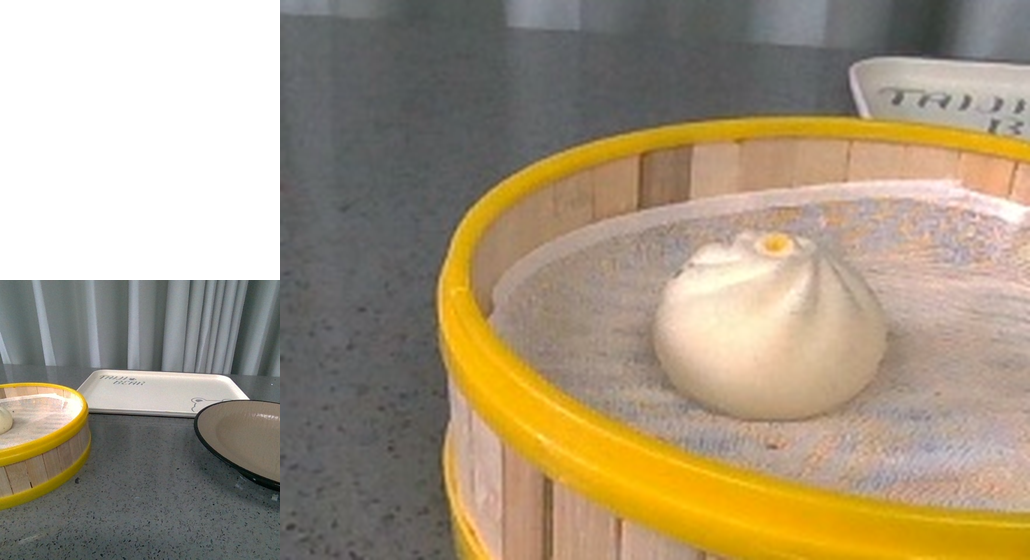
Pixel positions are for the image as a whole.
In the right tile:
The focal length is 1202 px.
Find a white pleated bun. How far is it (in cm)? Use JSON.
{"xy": [770, 330], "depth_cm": 28.0}
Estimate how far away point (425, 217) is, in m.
0.461
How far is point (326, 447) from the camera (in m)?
0.325
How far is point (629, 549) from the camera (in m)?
0.218
